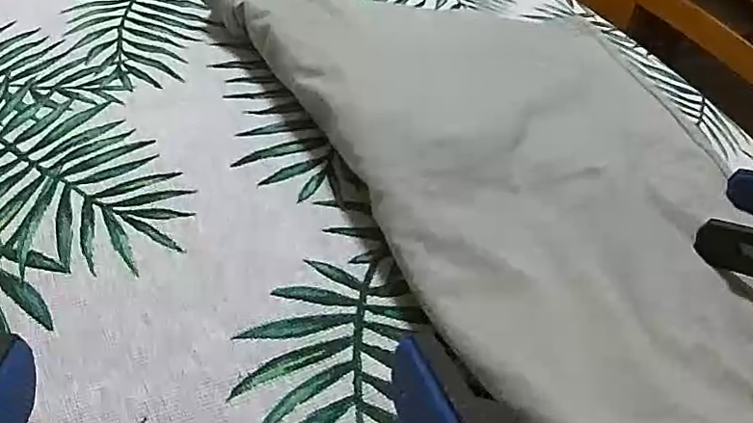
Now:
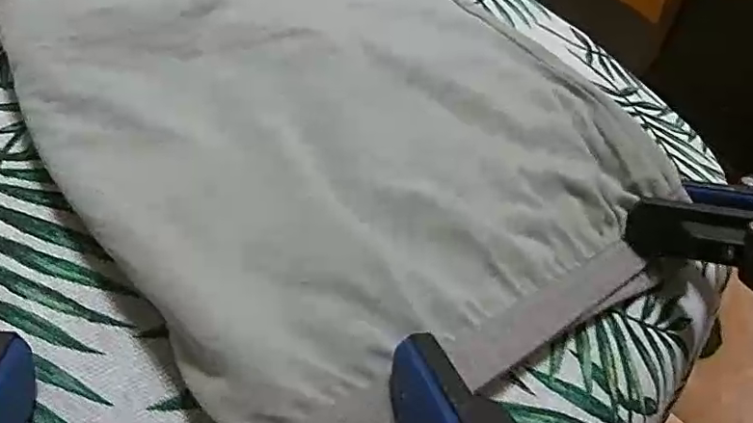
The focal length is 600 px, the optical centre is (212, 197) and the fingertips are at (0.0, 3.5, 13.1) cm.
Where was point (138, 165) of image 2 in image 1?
[503, 310]
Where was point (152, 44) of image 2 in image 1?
[482, 178]
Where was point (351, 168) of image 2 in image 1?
[652, 315]
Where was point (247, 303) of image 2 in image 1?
out of view
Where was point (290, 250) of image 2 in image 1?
[626, 390]
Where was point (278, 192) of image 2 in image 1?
[606, 337]
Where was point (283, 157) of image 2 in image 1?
[604, 304]
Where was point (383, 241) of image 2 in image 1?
[684, 383]
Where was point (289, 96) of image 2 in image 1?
[595, 240]
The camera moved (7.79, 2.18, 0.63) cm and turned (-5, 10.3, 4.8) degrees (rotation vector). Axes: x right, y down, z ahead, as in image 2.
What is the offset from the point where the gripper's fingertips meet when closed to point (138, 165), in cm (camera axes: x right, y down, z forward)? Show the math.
In image 1: (503, 310)
Lens distortion: too large to triangulate
Depth by eye: about 16.4 cm
Right of the camera = (x - centre x) * depth / focal length = (138 - 212) * 16.4 / 600 = -2.0 cm
Down from the camera = (y - centre y) * depth / focal length = (165 - 197) * 16.4 / 600 = -0.9 cm
From the fingertips = (right, down, depth) - fingertips = (-2.0, -0.9, 16.4) - (0.0, 3.5, 13.1) = (-2.0, -4.4, 3.3) cm
Between the fingers? no
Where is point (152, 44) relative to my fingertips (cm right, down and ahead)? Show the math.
In image 1: (482, 178)
Lens distortion: too large to triangulate
Depth by eye: about 19.9 cm
Right of the camera = (x - centre x) * depth / focal length = (152 - 212) * 19.9 / 600 = -2.0 cm
Down from the camera = (y - centre y) * depth / focal length = (44 - 197) * 19.9 / 600 = -5.1 cm
From the fingertips = (right, down, depth) - fingertips = (-2.0, -5.1, 19.9) - (0.0, 3.5, 13.1) = (-2.0, -8.6, 6.8) cm
Between the fingers? no
